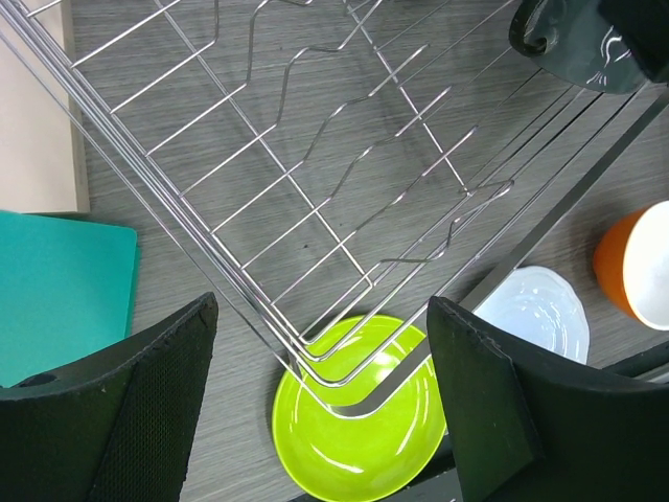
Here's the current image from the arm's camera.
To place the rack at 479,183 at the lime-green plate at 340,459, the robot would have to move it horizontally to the left in the image.
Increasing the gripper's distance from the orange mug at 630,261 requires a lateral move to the left.
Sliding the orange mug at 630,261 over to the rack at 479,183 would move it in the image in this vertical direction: up.
